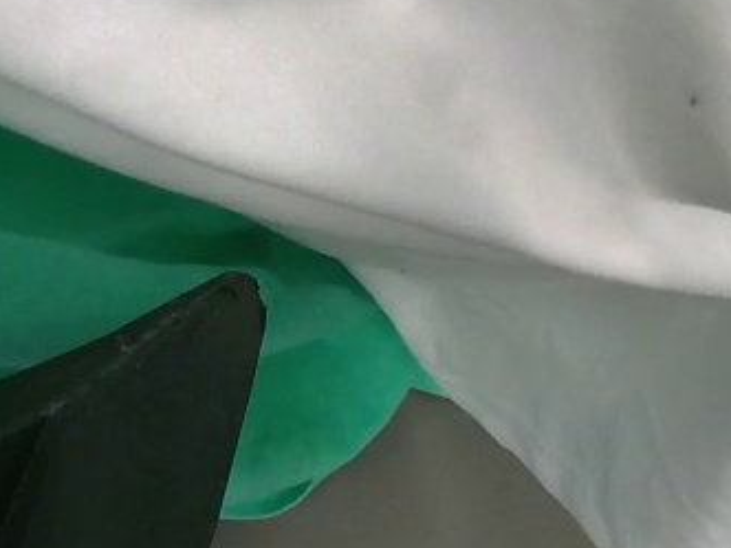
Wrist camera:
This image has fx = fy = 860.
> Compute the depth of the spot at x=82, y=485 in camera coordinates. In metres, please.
Somewhere near 0.097m.
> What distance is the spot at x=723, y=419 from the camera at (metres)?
Depth: 0.152m.
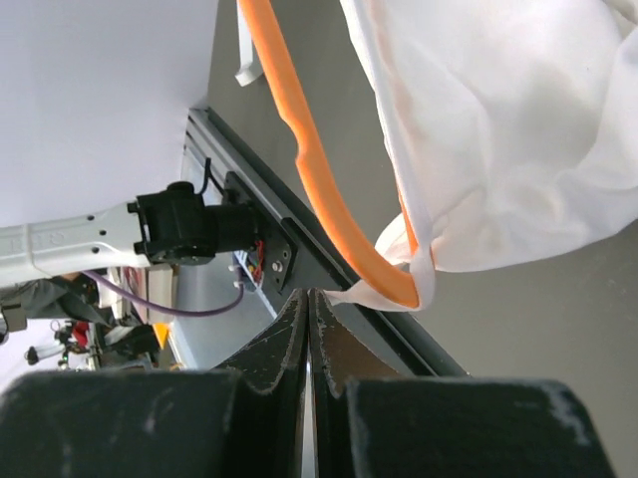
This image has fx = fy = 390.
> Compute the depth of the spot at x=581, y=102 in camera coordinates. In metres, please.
Somewhere near 0.189m.
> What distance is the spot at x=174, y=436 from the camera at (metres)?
Depth: 0.030m.
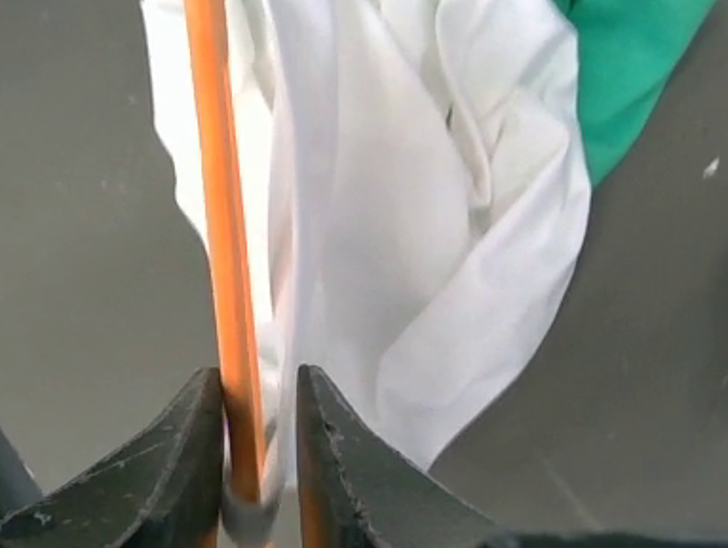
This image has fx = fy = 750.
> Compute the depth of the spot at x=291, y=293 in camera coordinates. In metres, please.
Somewhere near 0.238m.
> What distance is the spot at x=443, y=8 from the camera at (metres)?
Depth: 0.259m.
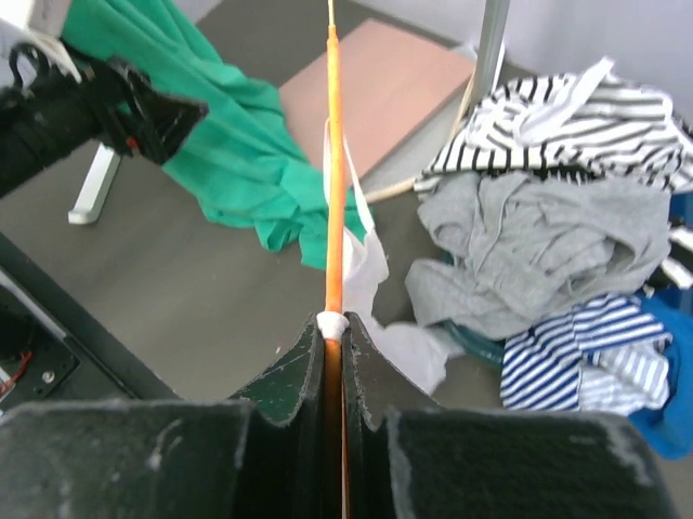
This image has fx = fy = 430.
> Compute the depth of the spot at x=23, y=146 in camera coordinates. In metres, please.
Somewhere near 0.330m.
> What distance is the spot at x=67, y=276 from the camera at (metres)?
Depth: 0.614m.
